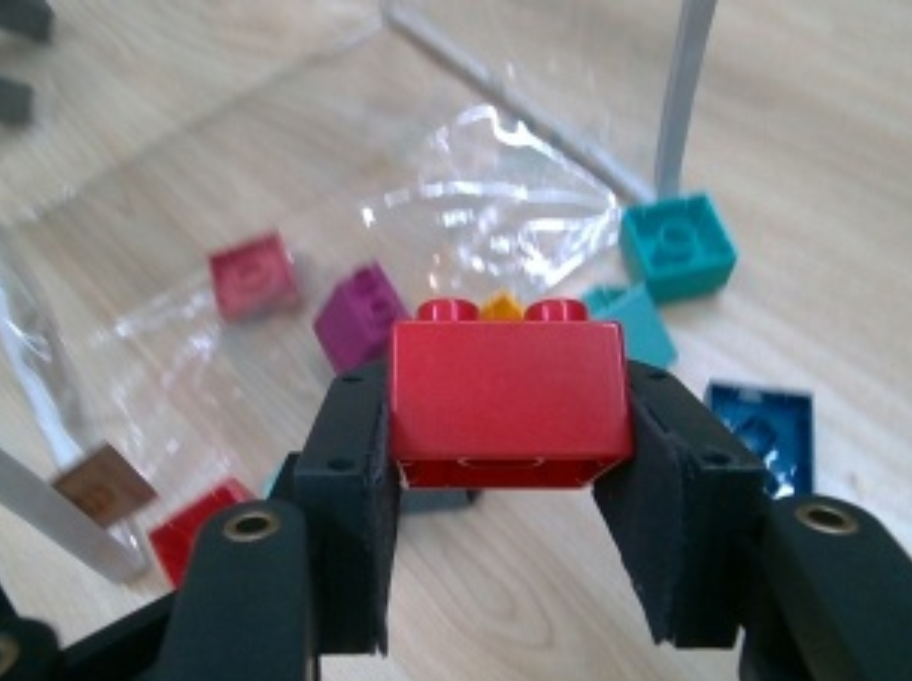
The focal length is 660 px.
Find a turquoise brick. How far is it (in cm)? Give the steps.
Position in the image: (677, 243)
Edges: (627, 259), (728, 238)
Size in the image = √((728 - 627)² + (259 - 238)²) = 103 px
Physical size ≈ 3.6 cm
Distance = focal length · physical size / size in the image = 660 · 3.6 / 103 = 23.1 cm
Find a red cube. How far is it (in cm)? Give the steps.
Position in the image: (507, 385)
Edges: (389, 393), (625, 393)
Size in the image = 625 - 389 = 236 px
Physical size ≈ 3.2 cm
Distance = focal length · physical size / size in the image = 660 · 3.2 / 236 = 8.9 cm
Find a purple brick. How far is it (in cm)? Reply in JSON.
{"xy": [365, 307], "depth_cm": 22.3}
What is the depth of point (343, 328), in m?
0.229
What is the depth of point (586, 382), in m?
0.091
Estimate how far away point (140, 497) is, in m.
0.202
